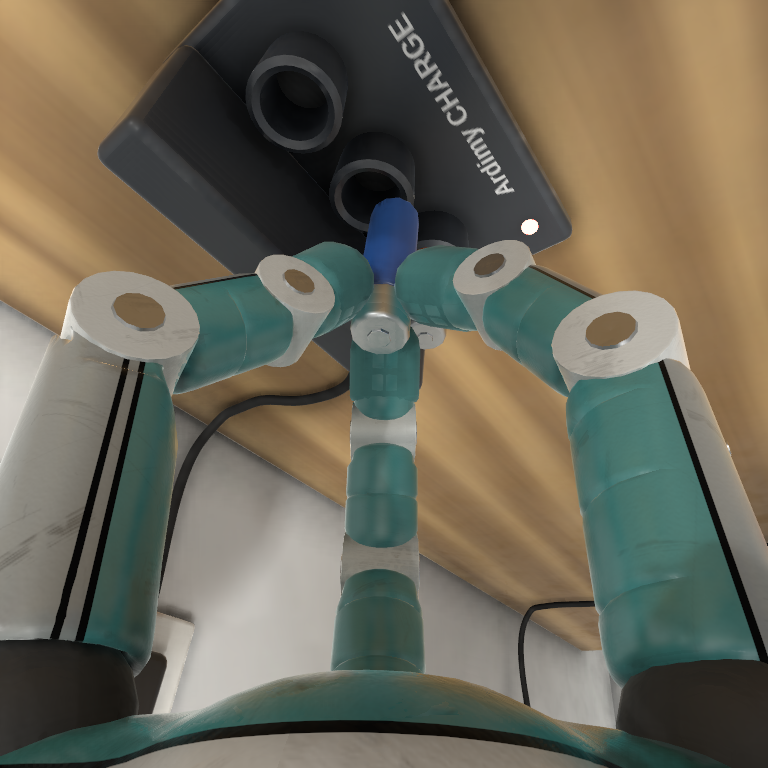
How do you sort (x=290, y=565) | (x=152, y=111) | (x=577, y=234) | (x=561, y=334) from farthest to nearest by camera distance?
(x=290, y=565)
(x=577, y=234)
(x=152, y=111)
(x=561, y=334)

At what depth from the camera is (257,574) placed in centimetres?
36.5

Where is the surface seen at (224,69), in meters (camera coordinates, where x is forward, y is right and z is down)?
(0.167, -0.049, -0.097)

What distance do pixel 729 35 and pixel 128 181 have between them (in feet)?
0.57

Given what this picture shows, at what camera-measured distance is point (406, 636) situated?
109mm

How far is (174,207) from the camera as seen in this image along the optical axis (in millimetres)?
152

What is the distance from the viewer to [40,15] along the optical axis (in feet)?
0.56

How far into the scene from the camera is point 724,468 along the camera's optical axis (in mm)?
62

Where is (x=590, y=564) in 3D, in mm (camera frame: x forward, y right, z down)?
(64, 24, 21)

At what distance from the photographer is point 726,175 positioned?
19.0cm

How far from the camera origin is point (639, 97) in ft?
0.57

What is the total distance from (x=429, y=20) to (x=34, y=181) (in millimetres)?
172

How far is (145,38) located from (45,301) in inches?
6.31

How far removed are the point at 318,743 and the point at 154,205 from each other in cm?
15.4

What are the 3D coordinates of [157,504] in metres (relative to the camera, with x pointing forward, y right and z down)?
(0.064, -0.027, 0.014)

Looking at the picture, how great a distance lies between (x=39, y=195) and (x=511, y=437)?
274 mm

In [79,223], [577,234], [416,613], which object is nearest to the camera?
[416,613]

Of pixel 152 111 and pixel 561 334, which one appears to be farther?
pixel 152 111

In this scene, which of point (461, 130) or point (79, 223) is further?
point (79, 223)

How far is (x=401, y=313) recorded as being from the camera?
0.407ft

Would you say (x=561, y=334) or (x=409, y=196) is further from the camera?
(x=409, y=196)

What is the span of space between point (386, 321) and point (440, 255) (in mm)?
19

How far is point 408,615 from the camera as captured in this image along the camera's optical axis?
0.370ft
